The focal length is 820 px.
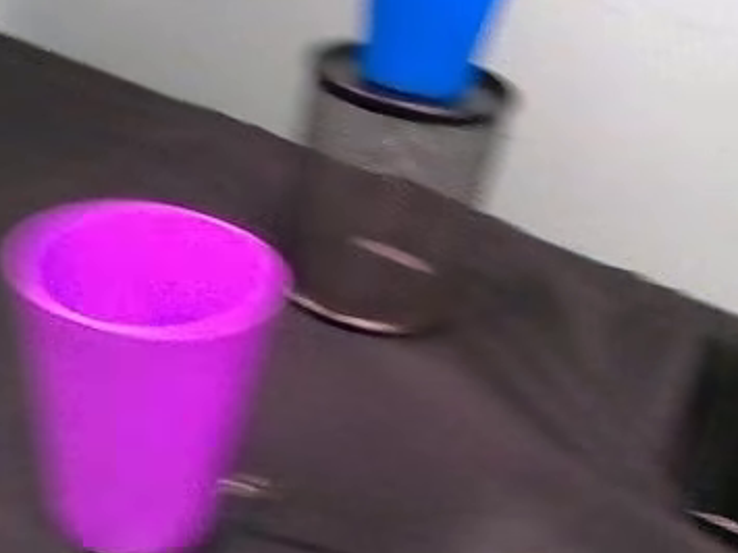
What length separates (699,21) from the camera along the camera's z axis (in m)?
0.66

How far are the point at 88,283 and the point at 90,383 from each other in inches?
1.60

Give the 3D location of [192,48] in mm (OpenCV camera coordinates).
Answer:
(-187, -240, 859)

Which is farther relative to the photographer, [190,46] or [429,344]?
[190,46]

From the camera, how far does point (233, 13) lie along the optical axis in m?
0.82

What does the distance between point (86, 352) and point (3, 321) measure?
0.479 ft

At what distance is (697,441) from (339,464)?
147 mm

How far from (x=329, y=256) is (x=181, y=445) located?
0.15 metres

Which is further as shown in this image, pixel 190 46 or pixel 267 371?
pixel 190 46

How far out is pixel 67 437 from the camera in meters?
0.19

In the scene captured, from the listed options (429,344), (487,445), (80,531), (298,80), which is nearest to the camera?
(80,531)

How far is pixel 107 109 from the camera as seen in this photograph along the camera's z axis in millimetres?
496

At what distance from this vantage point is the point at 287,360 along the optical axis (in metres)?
0.32

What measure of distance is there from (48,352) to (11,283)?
0.521 feet

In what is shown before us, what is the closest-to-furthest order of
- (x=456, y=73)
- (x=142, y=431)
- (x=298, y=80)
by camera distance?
(x=142, y=431) → (x=456, y=73) → (x=298, y=80)

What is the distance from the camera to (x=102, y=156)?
43.9 centimetres

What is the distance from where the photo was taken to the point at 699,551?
27.4cm

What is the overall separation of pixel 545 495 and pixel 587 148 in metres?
0.50

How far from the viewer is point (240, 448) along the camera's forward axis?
10.60 inches

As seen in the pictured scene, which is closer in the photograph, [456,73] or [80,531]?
[80,531]

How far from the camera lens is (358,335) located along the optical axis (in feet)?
1.13

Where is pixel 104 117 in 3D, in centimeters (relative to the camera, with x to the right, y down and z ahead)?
(-16.0, -9.6, 48.6)

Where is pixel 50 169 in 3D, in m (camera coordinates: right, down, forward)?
(-0.166, -0.056, 0.414)
